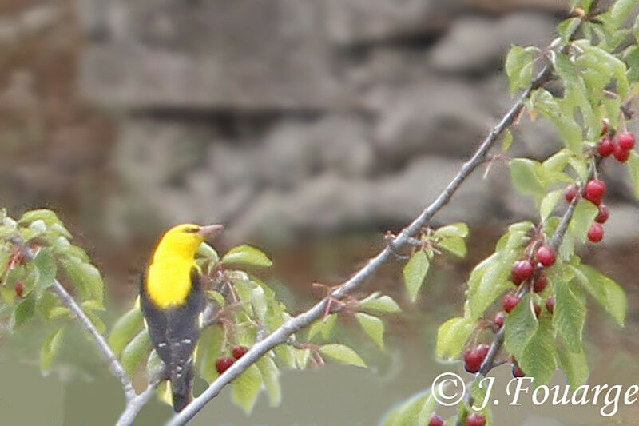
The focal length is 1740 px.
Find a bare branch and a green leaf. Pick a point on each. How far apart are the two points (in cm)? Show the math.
Bare branch: pixel (96, 337), depth ≈ 207.4 cm
Green leaf: pixel (539, 353), depth ≈ 192.5 cm
Difference across the image ≈ 51.0 cm
Depth difference = 207.4 - 192.5 = 14.9 cm
Straight-line distance = √(difference across the image² + depth difference²) = √(51.0² + 14.9²) = 53.1 cm
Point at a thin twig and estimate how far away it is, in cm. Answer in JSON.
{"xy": [525, 288], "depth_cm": 193.9}
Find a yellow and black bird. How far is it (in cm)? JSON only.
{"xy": [176, 304], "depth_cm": 216.3}
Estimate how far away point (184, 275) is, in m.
2.217
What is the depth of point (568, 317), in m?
1.898
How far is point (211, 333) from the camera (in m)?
2.199
